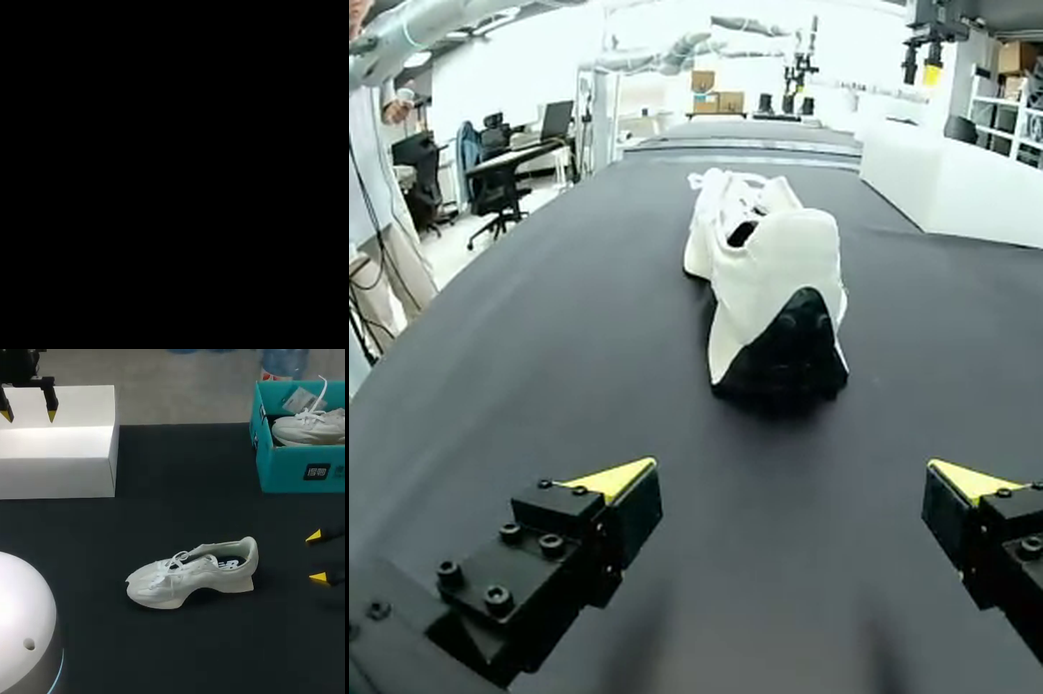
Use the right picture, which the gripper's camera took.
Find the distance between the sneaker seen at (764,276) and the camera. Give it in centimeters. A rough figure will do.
That's 19 cm.
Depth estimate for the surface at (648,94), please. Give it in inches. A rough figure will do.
I'd estimate 146 in.
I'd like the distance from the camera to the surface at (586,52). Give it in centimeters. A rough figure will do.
Its depth is about 147 cm.
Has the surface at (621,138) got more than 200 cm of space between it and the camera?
yes
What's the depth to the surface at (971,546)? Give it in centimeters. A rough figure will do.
6 cm.
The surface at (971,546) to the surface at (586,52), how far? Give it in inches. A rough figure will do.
88 in
